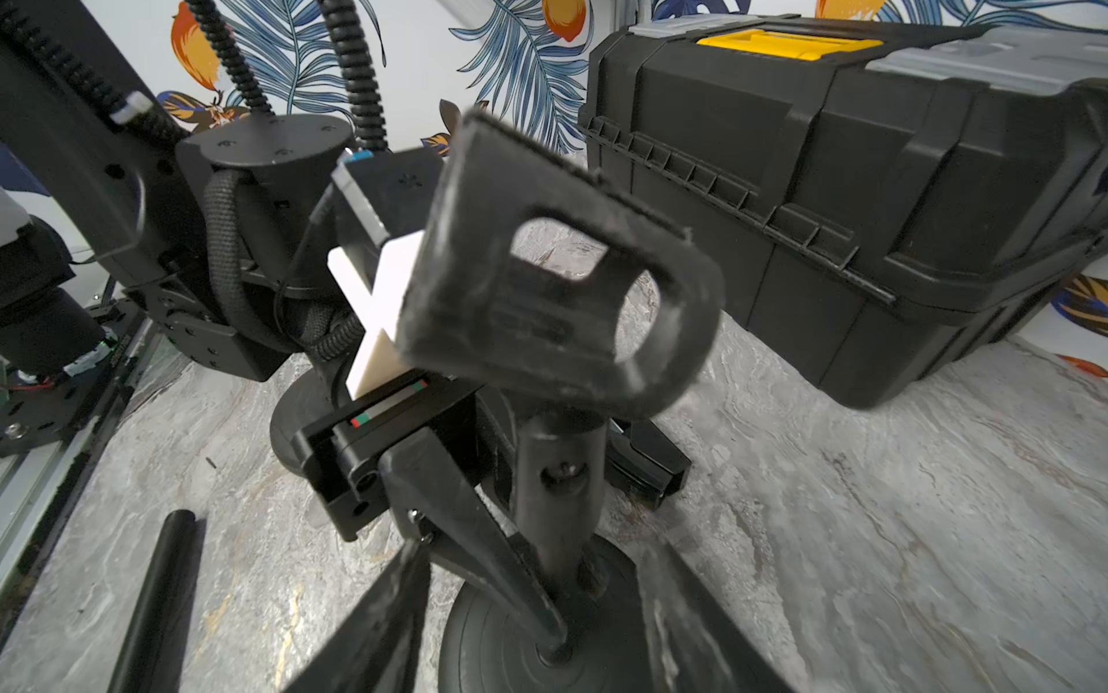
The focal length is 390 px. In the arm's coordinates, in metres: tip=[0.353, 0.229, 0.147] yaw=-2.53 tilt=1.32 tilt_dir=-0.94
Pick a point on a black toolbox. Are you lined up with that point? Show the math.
Black toolbox: at (840, 179)
Where the gripper would land, going straight down: (545, 630)
Offset right in the image: about 0.178 m
Offset up in the image: about 0.195 m
Image right, in the arm's axes = (cos(yaw), sin(yaw)) = (cos(-2.53), sin(-2.53)) = (-0.819, -0.574)
Image up, in the arm's axes = (-sin(yaw), cos(yaw)) = (0.574, -0.819)
Move = offset right * image right + offset up * image up = 0.178 * (-0.819, -0.574) + 0.195 * (0.574, -0.819) = (-0.034, -0.262) m
New position = tip + move = (0.353, 0.229) + (-0.034, -0.262) = (0.319, -0.033) m
Distance to move = sqrt((-0.034)^2 + (-0.262)^2) = 0.264 m
Lined up (within 0.02 m)? 0.264 >= 0.02, so no
